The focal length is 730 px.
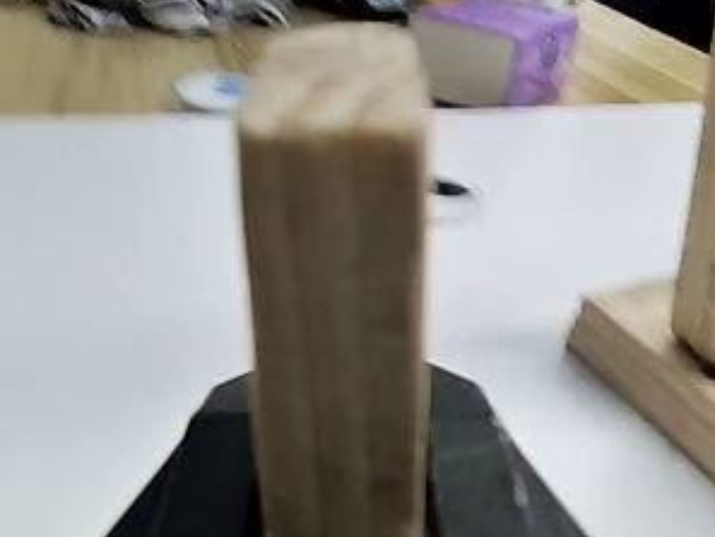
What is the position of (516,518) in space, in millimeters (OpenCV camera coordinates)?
(13, 21, 61)

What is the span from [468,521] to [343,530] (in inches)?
0.41

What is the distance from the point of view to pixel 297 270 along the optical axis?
53 mm

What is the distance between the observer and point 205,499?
65 mm

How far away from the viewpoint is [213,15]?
0.716 metres

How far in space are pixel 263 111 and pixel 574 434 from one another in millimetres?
246

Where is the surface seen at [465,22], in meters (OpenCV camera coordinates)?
(0.084, -0.191, 0.585)

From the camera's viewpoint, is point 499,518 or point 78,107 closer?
point 499,518

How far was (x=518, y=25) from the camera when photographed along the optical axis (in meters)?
0.587

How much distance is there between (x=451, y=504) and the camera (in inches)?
2.43

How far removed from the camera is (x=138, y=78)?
57.5 centimetres

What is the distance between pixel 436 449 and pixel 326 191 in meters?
0.030

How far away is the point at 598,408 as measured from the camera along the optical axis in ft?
0.926

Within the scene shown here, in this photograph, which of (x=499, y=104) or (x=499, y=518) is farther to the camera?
(x=499, y=104)

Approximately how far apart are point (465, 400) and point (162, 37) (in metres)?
0.657

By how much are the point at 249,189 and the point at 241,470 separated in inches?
1.17

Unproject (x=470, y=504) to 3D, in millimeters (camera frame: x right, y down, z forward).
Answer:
(10, 20, 62)

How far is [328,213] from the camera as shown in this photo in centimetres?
5.2

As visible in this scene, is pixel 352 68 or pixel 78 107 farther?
pixel 78 107

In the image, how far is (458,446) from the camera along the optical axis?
0.069m

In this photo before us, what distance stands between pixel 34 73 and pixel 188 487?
0.573 m
